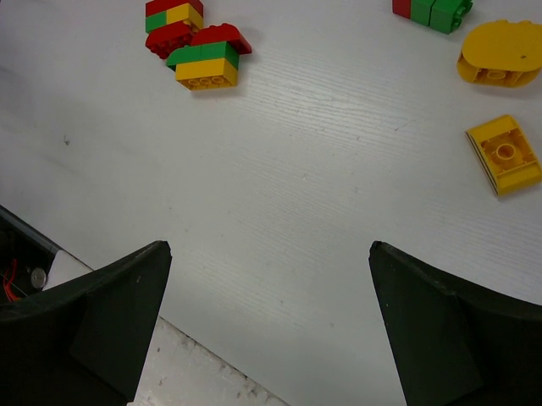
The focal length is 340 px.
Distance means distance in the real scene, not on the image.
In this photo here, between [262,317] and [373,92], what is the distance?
9.94 inches

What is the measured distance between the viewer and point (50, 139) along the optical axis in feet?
1.63

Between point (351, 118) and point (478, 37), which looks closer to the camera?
point (478, 37)

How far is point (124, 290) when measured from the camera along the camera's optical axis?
0.10m

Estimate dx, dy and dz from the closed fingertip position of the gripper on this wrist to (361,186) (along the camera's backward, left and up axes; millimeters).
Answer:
(-171, -89, 35)

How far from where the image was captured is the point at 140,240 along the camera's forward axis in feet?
1.36

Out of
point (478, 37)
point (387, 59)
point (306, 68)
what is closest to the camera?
point (478, 37)

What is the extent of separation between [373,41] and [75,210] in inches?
17.02

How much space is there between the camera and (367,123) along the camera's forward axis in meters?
0.32

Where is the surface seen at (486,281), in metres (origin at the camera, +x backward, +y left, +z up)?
(-0.275, -0.182, -0.066)

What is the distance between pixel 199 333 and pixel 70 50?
457 millimetres

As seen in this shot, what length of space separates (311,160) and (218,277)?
0.16 meters

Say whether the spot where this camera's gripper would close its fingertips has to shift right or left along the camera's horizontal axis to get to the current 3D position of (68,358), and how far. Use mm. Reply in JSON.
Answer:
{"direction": "left", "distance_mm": 47}

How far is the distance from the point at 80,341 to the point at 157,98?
15.56 inches

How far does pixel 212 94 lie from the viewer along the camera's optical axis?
39.5 centimetres

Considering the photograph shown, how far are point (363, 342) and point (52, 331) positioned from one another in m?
0.29

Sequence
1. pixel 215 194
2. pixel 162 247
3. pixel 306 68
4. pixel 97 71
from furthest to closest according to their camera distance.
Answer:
pixel 97 71 → pixel 215 194 → pixel 306 68 → pixel 162 247

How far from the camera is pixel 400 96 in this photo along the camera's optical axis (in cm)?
31.5

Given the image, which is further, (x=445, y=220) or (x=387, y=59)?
(x=387, y=59)

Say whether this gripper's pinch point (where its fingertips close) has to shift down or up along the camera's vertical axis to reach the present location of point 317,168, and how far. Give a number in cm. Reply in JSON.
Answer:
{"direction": "up", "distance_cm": 5.4}

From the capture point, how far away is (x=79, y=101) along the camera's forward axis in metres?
0.48

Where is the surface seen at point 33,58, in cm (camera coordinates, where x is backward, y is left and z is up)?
(-53.3, 37.9, 23.2)

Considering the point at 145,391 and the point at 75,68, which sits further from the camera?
the point at 75,68

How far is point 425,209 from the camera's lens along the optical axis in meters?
0.30

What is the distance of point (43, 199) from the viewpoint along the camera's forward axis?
0.49 m

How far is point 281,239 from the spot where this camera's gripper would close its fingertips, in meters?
0.20

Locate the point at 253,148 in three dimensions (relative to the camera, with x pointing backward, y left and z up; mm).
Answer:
(-368, 16, 59)
